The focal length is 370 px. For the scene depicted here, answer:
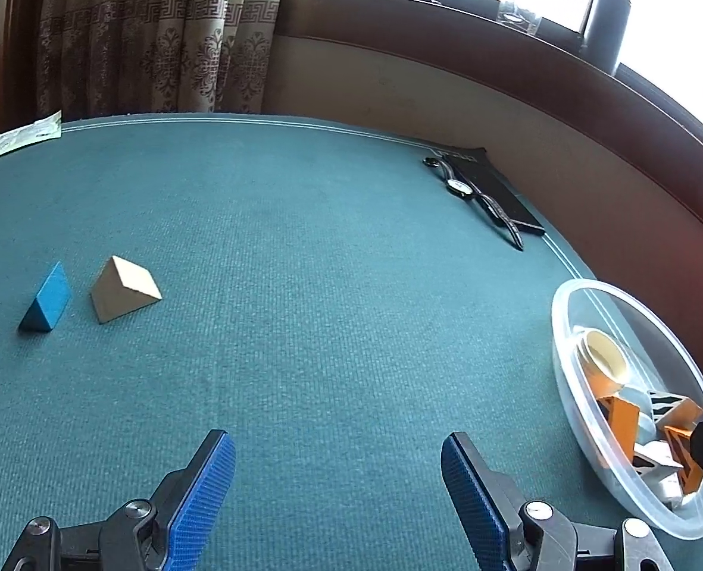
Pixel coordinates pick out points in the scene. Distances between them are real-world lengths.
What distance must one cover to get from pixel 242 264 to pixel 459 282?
0.15m

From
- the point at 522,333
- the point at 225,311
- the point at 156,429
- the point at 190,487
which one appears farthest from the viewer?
the point at 522,333

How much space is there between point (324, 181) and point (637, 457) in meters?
0.33

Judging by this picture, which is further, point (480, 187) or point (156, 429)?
point (480, 187)

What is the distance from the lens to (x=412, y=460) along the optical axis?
150 mm

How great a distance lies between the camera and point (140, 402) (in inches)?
5.41

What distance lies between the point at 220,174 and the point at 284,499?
0.28 meters

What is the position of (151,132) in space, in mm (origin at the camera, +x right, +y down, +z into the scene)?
(-231, -191, 360)

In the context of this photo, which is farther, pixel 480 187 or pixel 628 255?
pixel 628 255

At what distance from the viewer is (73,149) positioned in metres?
0.31

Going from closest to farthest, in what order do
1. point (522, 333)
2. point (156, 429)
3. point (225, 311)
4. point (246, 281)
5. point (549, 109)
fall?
point (156, 429)
point (225, 311)
point (246, 281)
point (522, 333)
point (549, 109)

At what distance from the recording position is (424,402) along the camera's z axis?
0.18 m

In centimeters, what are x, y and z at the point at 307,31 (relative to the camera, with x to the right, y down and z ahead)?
(-7.5, -48.5, 56.7)

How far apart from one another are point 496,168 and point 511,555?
0.59m

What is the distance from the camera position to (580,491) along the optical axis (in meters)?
0.15

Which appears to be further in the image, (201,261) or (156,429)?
(201,261)

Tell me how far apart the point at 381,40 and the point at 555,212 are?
1.334 feet

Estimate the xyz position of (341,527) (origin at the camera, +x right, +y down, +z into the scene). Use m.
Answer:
(-0.003, 0.094, 0.120)

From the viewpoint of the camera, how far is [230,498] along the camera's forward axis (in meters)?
0.12

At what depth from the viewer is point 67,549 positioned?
0.153ft

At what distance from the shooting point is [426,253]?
0.28m

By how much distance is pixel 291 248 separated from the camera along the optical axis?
245 millimetres

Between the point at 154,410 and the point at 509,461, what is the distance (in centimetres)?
17.5
